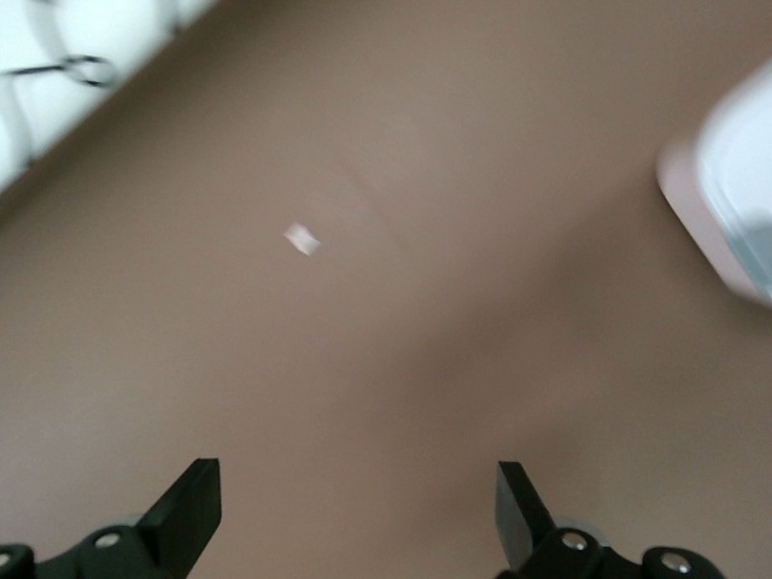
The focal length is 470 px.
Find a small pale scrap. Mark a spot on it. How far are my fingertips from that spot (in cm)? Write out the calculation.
Where the fingertips would meet: at (360, 471), depth ≈ 16.4 cm
Small pale scrap: at (303, 240), depth ≈ 55.7 cm
Ahead = object depth − fingertip depth = 55.7 − 16.4 = 39.3 cm
Right of the fingertips ≈ -9.3 cm
Down from the fingertips ≈ -12.7 cm
Distance = √(ahead² + right² + down²) = √(39.3² + (-9.3)² + (-12.7)²) = 42.3 cm
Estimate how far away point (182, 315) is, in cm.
58.6
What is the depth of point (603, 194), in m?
0.522
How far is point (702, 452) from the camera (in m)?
0.564
